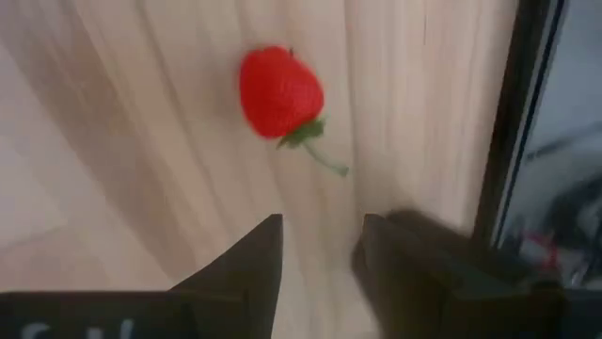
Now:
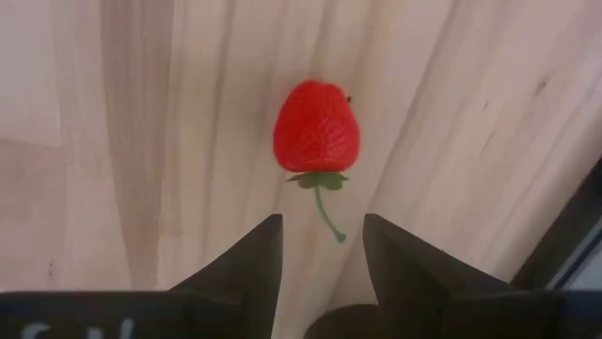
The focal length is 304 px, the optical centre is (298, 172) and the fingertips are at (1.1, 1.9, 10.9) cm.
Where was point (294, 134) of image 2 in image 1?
[262, 105]
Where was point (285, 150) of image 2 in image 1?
[261, 122]
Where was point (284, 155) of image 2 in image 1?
[263, 128]
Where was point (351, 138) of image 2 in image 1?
[311, 86]
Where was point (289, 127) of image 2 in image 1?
[254, 101]
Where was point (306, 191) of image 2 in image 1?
[295, 148]
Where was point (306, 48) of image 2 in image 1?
[231, 22]
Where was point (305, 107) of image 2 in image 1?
[260, 77]
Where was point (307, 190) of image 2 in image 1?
[296, 147]
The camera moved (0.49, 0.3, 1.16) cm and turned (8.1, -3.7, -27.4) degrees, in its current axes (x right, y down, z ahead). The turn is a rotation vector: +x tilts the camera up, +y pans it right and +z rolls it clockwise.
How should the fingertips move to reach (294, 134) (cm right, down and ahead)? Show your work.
In image 1: (262, 105)
Lens distortion: small, but the point shifts too little to triangulate reliably
Estimated depth ≈ 12.6 cm
Right of the camera = (x − centre x) × depth / focal length = (294 − 298) × 12.6 / 304 = -0.2 cm
Down from the camera = (y − centre y) × depth / focal length = (134 − 172) × 12.6 / 304 = -1.6 cm
Offset = (right, down, depth) − fingertips = (-0.2, -1.6, 12.6) − (1.1, 1.9, 10.9) = (-1.3, -3.5, 1.7) cm
Between the fingers? no
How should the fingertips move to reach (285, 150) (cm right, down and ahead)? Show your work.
In image 1: (261, 122)
Lens distortion: small
With the camera's turn undone = (261, 122) rotated by (-8.1, 3.7, 27.4) degrees = (297, 157)
Shift in x = 297 − 285 = 12 px
Pixels from centre = 297 − 298 = -1 px
Depth = (focal length × move right − pixels from centre × move ahead) / shift = (304 × 0.49 − (-1) × 1.16) / 12 = (148.96 − (-1.16)) / 12 = 150.12 / 12 = 12.5 cm
Right of the camera = (x − centre x) × depth / focal length = (285 − 298) × 12.5 / 304 = -0.5 cm
Down from the camera = (y − centre y) × depth / focal length = (150 − 172) × 12.5 / 304 = -0.9 cm
Offset = (right, down, depth) − fingertips = (-0.5, -0.9, 12.5) − (1.1, 1.9, 10.9) = (-1.6, -2.8, 1.6) cm
Between the fingers? no
